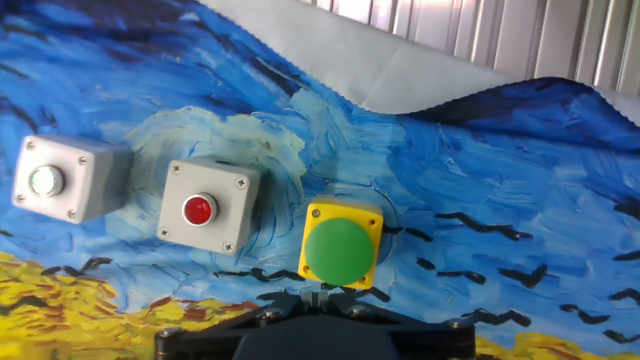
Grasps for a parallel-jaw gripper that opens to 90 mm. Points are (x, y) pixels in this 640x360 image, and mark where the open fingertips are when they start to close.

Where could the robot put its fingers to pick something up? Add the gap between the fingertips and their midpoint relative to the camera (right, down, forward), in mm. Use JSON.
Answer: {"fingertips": [[55, 220], [75, 132]], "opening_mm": 89, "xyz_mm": [-247, 1, 436]}

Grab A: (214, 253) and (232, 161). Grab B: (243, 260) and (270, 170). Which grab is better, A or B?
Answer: A

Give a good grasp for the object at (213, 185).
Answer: [[161, 194], [257, 215]]

